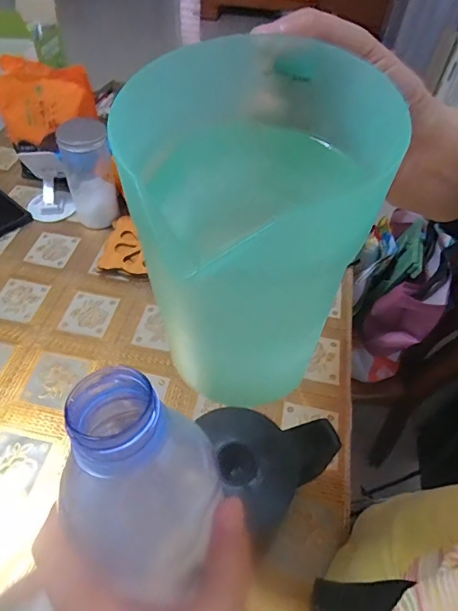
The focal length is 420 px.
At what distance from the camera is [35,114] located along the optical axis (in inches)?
31.69

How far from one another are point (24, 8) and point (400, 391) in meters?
1.167

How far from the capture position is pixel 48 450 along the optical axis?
1.738 feet

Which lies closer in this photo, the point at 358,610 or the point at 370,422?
the point at 358,610

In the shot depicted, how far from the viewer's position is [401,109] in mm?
158

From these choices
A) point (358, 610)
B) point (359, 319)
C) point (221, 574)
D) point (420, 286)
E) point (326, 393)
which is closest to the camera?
point (221, 574)

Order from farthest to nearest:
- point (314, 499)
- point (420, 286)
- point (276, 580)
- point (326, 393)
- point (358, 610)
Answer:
1. point (420, 286)
2. point (326, 393)
3. point (314, 499)
4. point (276, 580)
5. point (358, 610)

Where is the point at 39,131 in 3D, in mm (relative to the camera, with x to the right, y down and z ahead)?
(-378, -347, 817)

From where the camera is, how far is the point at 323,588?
40.5cm

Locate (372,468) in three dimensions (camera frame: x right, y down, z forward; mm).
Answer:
(435, 496, 1288)

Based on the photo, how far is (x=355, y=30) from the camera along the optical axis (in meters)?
0.197

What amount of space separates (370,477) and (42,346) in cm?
107.2

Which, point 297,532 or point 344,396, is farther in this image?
point 344,396

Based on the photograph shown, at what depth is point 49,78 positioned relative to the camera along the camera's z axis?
29.91 inches

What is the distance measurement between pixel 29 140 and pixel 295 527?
83.3cm

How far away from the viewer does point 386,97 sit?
16.6 cm

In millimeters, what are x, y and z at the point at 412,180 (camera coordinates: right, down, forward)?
(102, -70, 236)

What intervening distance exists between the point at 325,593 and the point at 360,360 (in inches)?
24.10

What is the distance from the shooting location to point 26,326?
641 millimetres

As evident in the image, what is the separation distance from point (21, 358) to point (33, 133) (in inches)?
18.89

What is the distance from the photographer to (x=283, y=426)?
0.590 meters

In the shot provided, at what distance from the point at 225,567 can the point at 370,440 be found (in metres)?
1.250

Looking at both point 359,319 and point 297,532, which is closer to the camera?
point 297,532
